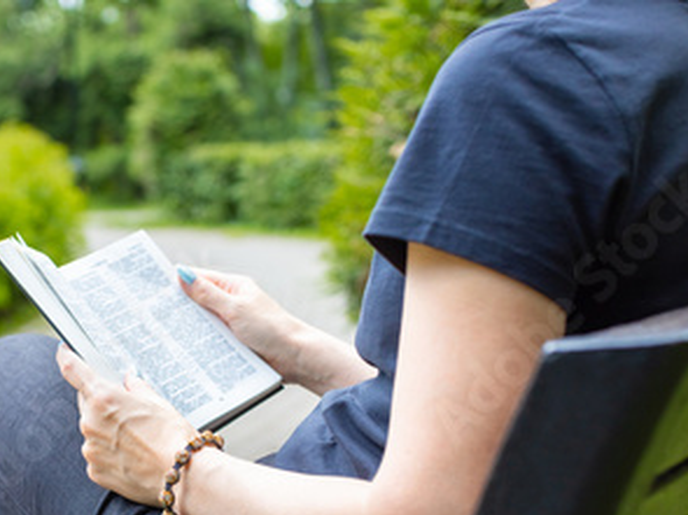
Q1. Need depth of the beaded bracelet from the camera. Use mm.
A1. About 970 mm.

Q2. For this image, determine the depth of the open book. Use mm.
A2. About 1113 mm.

